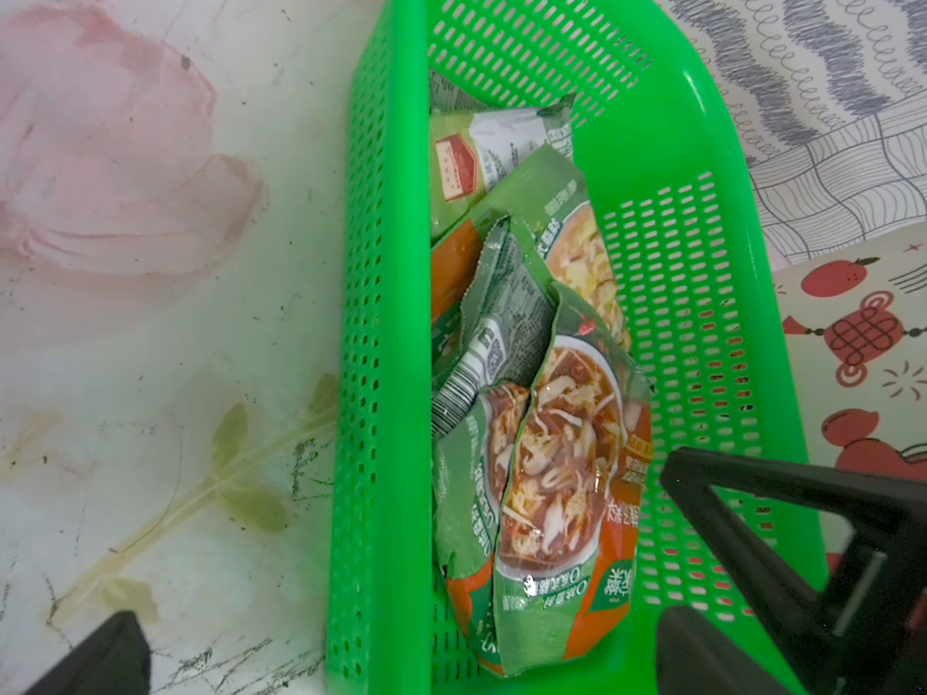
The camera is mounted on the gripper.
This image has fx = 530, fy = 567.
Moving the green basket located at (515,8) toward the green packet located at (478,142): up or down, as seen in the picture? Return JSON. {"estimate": "down"}
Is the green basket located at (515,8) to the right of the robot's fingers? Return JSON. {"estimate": true}
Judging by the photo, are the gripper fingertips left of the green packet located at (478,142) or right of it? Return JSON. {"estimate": "left"}
